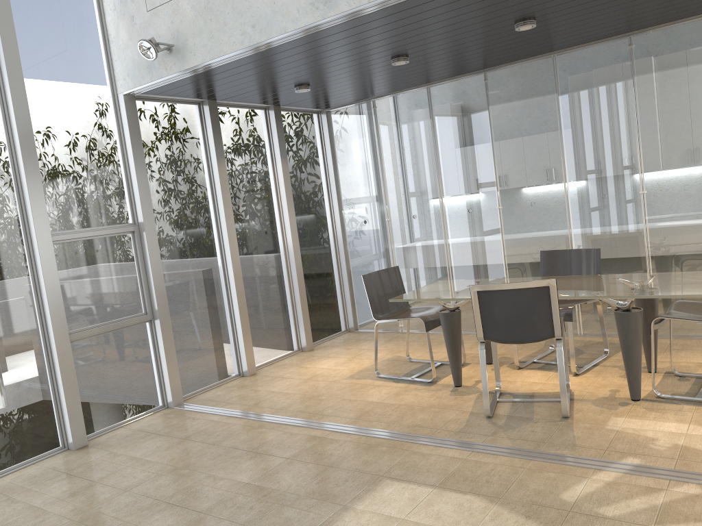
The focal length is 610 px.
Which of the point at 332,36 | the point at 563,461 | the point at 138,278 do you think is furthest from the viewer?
the point at 138,278

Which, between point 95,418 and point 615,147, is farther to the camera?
point 615,147

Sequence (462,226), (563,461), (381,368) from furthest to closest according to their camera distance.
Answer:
(462,226)
(381,368)
(563,461)

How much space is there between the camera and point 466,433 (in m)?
3.90

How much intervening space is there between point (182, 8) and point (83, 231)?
1.86m

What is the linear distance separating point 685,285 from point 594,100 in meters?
2.21

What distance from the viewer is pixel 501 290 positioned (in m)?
3.91

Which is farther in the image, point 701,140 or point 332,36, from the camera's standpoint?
point 701,140

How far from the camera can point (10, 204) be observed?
435 cm

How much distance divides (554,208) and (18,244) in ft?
15.2

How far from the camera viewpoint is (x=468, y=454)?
3585 millimetres

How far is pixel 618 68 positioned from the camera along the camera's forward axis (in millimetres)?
5334

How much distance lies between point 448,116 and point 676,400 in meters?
3.57

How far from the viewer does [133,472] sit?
3959 millimetres

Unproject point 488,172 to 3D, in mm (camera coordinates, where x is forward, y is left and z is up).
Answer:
(6157, -1392, 920)

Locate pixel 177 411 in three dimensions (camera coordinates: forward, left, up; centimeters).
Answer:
(517, 148, -126)

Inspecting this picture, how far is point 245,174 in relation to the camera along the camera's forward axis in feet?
20.5

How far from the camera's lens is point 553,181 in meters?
5.84

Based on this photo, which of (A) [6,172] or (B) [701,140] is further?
(B) [701,140]

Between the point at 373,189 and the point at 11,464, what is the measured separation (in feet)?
14.5

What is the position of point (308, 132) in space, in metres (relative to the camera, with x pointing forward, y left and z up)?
(7.11, 0.49, 1.53)

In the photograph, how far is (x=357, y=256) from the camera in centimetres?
730

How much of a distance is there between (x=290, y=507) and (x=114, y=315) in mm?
2530
